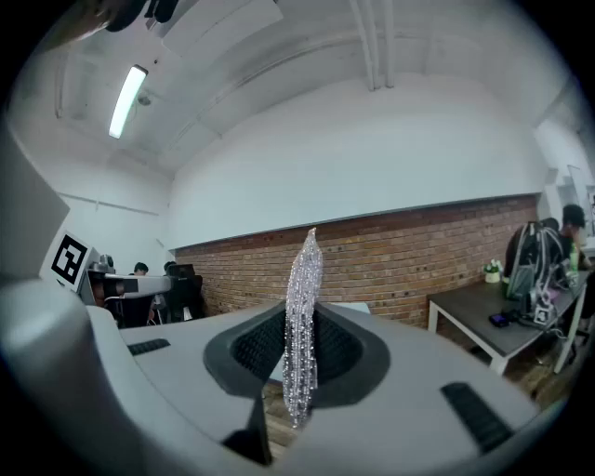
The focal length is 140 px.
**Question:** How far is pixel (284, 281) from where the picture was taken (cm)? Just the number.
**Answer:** 127.4

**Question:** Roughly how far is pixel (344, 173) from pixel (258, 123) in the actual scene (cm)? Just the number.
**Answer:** 137.7

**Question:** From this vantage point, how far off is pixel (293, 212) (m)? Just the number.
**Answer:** 1.156

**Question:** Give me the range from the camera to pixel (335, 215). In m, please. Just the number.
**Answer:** 1.022

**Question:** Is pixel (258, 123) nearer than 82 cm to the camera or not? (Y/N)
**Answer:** N

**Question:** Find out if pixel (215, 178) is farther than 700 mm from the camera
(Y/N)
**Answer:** Y

